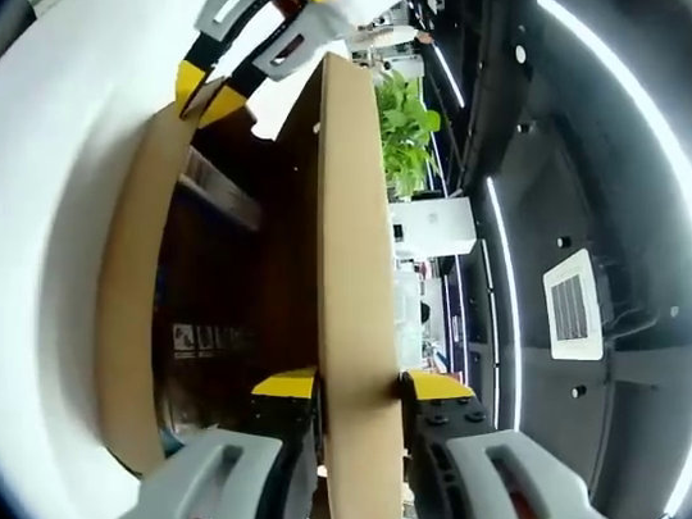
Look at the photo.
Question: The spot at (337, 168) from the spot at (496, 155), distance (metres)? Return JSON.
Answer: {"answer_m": 4.61}

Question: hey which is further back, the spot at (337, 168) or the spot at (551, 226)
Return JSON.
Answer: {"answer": "spot at (551, 226)"}

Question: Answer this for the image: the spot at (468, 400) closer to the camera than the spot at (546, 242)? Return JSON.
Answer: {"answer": true}

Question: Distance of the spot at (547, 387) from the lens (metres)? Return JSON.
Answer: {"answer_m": 2.37}

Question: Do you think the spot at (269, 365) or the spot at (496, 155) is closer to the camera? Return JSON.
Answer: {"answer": "spot at (269, 365)"}

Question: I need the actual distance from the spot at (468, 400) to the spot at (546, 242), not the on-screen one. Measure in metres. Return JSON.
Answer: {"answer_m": 3.57}

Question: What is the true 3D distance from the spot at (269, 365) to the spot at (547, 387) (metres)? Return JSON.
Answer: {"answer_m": 3.66}

